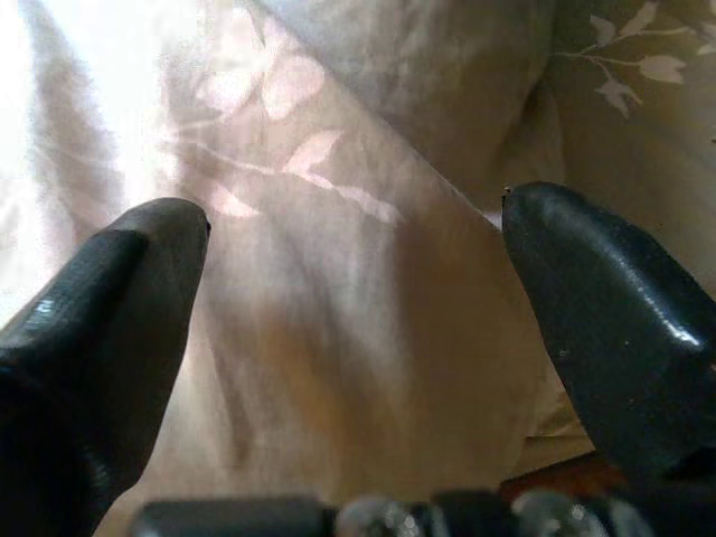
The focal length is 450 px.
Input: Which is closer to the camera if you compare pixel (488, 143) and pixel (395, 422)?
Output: Pixel (395, 422)
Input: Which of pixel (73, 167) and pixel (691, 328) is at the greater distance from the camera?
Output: Pixel (73, 167)
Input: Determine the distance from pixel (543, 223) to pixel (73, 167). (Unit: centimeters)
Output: 12.3cm
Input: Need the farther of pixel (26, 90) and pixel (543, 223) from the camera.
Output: Pixel (26, 90)
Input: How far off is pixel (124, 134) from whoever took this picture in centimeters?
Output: 13.1cm
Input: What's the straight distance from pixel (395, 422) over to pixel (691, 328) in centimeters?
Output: 8.3cm
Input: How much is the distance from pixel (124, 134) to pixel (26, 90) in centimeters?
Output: 3.5cm
